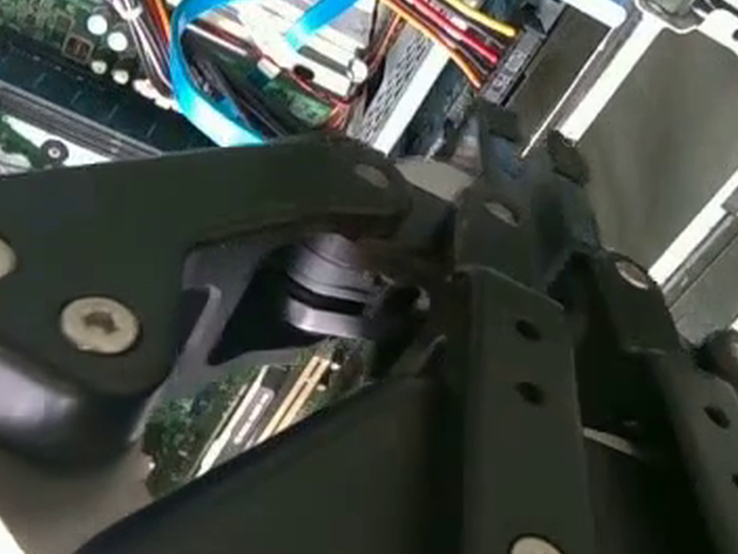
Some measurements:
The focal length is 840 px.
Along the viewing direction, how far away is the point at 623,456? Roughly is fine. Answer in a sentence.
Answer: Judging by eye, the point at 623,456 is 9 centimeters from the camera.
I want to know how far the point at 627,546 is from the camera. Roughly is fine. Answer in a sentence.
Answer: The photo places the point at 627,546 at a depth of 8 centimeters.
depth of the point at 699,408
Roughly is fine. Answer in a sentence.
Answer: The photo places the point at 699,408 at a depth of 9 centimeters.
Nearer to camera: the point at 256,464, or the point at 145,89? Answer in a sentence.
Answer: Depth-wise, of the point at 256,464 and the point at 145,89, the nearer is the point at 256,464.
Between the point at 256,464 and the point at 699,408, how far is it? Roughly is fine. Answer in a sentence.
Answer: Measured in 3D, the distance from the point at 699,408 to the point at 256,464 is 5 centimeters.
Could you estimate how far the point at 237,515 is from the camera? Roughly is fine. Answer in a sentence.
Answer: Seen from the camera, the point at 237,515 lies at a depth of 7 centimeters.
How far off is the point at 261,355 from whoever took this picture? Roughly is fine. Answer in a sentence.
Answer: The scene depth at the point at 261,355 is 11 centimeters.
